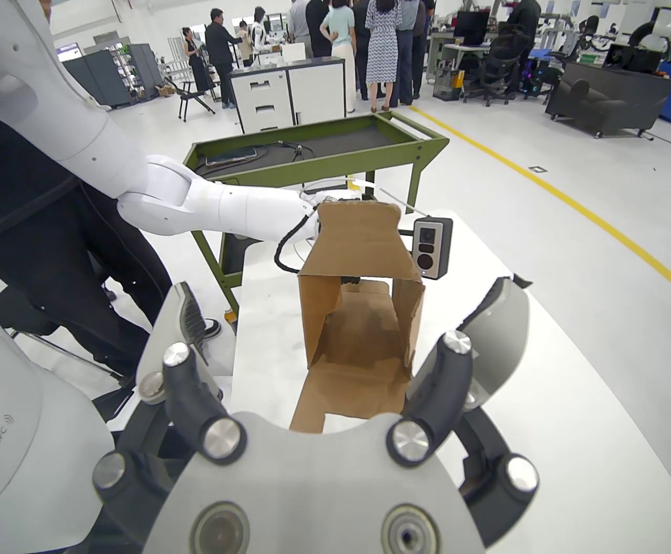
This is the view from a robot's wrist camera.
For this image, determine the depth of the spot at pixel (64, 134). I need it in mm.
Around 271 mm
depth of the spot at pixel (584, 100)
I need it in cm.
Around 255.3 cm
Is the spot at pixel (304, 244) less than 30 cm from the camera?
Nope
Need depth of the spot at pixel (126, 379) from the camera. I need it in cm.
Around 82.6 cm
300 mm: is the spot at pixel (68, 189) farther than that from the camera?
Yep
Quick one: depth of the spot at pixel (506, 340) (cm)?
Around 7.7 cm
